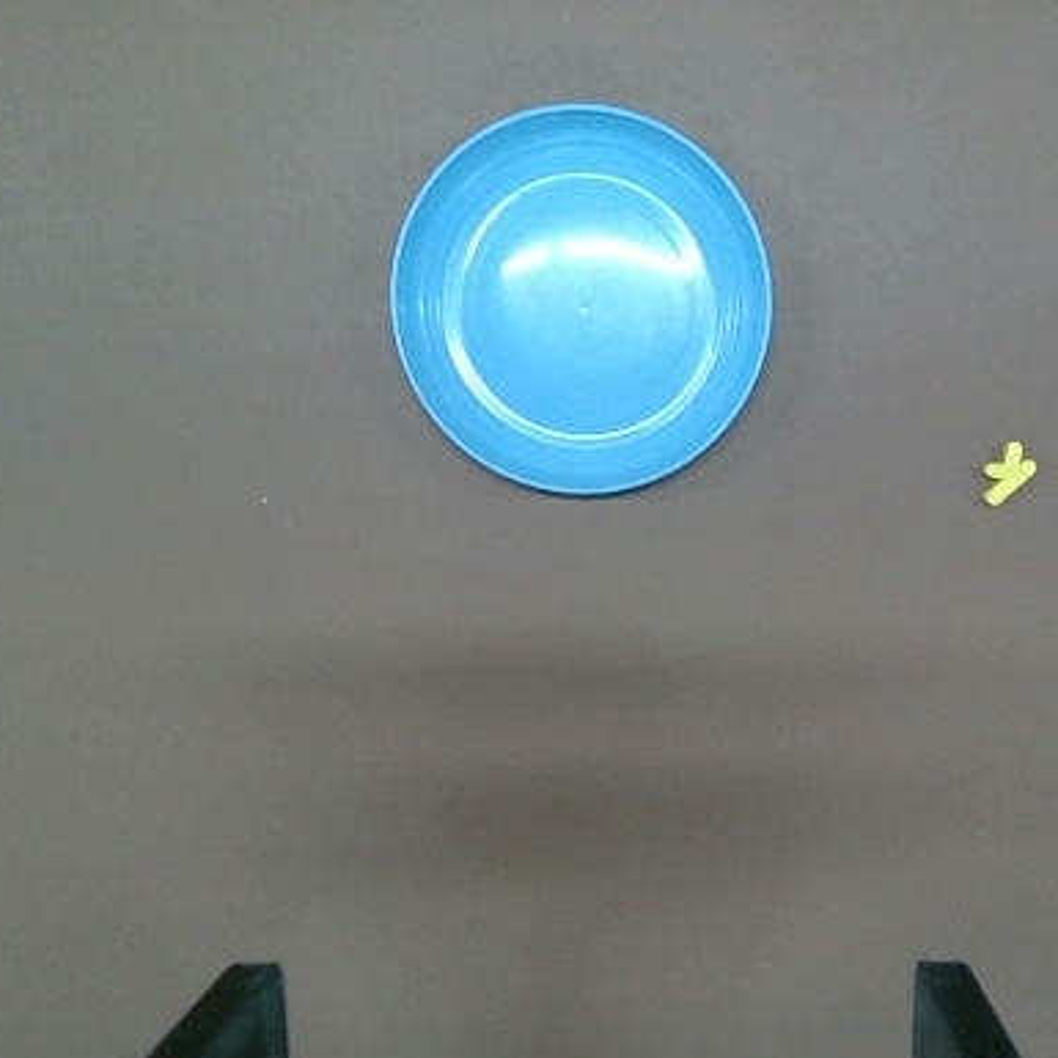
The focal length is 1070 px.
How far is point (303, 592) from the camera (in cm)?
60.0
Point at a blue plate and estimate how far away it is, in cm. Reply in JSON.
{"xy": [581, 256], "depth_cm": 56.8}
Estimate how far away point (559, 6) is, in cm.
55.1
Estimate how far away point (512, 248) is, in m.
0.565
